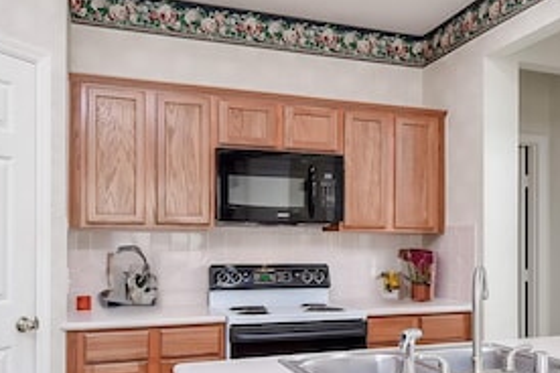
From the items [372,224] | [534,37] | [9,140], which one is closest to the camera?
[9,140]

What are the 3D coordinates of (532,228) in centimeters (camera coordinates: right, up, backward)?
(188, -31, -428)

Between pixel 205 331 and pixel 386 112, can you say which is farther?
pixel 386 112

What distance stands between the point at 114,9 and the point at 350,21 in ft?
4.54

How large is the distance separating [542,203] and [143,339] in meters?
3.02

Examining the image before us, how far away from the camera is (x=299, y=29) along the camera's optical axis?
151 inches

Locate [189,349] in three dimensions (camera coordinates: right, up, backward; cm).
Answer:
(-43, -80, -287)

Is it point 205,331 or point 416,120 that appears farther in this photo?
point 416,120

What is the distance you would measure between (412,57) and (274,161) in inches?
53.0

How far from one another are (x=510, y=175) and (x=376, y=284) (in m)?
1.10

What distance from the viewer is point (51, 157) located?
2.65m

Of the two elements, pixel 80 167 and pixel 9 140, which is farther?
pixel 80 167

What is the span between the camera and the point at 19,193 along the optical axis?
2536 millimetres

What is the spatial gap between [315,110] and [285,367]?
86.9 inches

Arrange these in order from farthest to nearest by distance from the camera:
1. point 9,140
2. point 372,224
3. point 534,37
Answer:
point 372,224 → point 534,37 → point 9,140

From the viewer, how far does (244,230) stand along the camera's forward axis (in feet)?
11.9

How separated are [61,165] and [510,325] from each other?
2531 millimetres

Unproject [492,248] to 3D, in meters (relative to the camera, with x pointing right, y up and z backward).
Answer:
(1.22, -0.36, -3.32)

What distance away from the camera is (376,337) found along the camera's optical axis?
3172mm

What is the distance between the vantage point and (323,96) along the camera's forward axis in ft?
12.6

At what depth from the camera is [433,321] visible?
10.7 feet

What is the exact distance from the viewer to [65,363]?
2.69 metres

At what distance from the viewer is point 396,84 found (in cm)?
404
